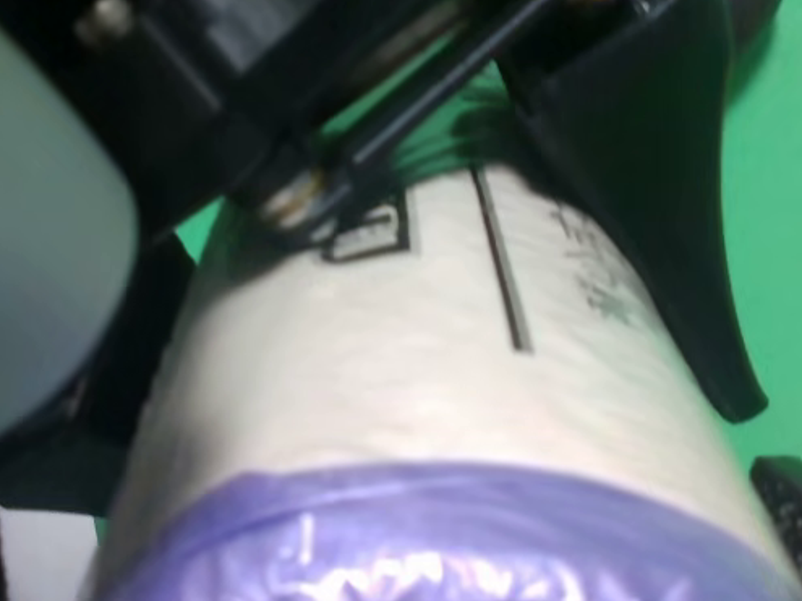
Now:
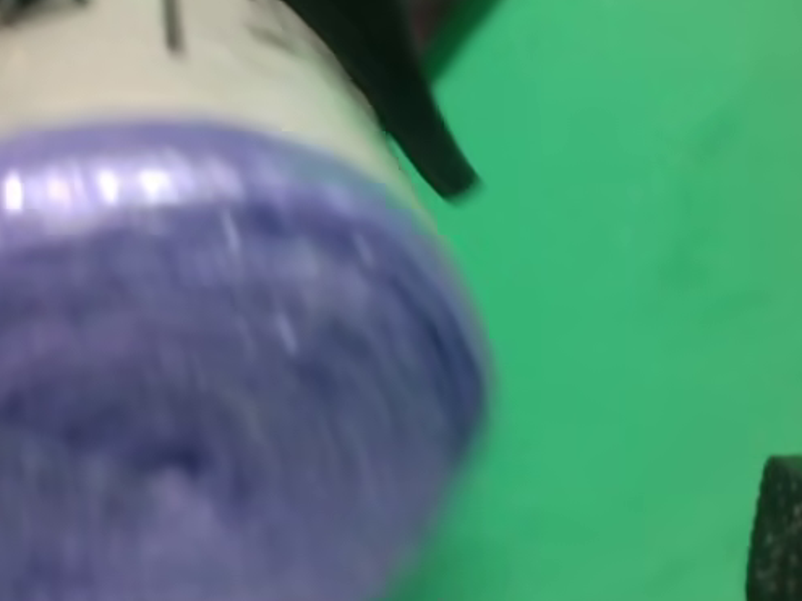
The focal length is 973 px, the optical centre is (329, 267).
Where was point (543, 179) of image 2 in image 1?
[784, 298]
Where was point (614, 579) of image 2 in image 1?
out of view
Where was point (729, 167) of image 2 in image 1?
out of view
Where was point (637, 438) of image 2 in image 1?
out of view
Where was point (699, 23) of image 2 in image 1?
out of view
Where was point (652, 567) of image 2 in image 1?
out of view
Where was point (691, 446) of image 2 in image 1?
out of view
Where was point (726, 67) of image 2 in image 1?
out of view
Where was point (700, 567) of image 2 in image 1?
out of view
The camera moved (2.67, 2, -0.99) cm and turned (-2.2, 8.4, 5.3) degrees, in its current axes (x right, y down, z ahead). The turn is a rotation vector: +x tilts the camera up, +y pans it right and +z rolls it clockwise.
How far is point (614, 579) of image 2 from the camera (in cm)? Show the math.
In image 1: out of view, so can't triangulate
Depth by eye ≈ 38.0 cm
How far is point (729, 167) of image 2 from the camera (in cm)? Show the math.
In image 1: out of view, so can't triangulate
Depth by eye ≈ 39.4 cm
